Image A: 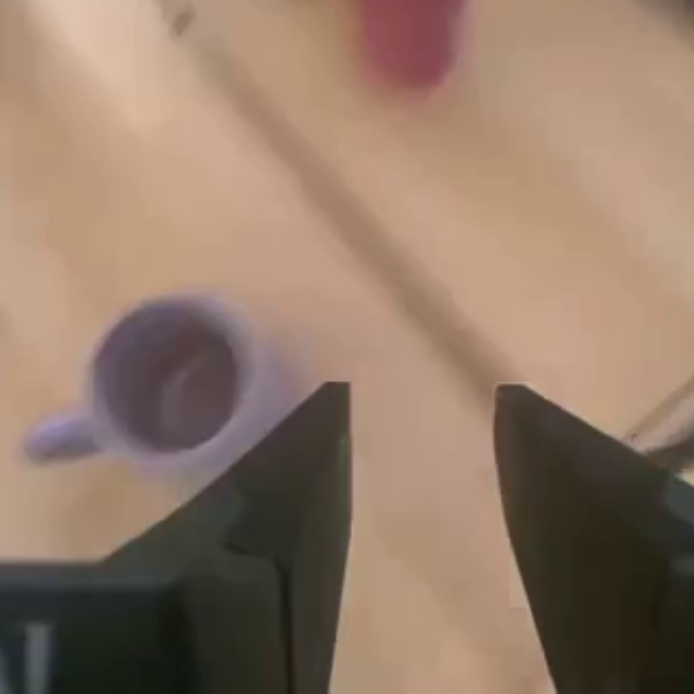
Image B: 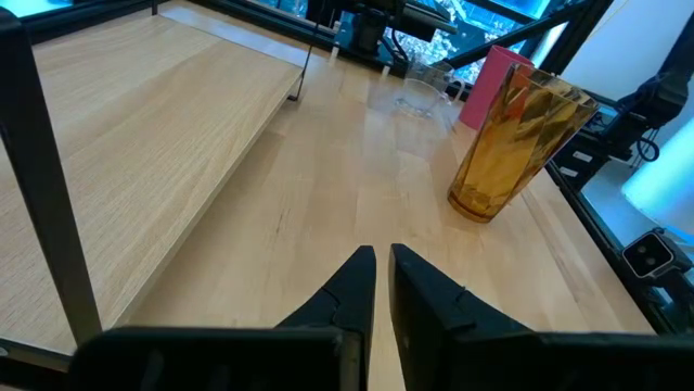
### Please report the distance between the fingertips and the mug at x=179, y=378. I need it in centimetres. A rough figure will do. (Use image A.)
roughly 34 cm

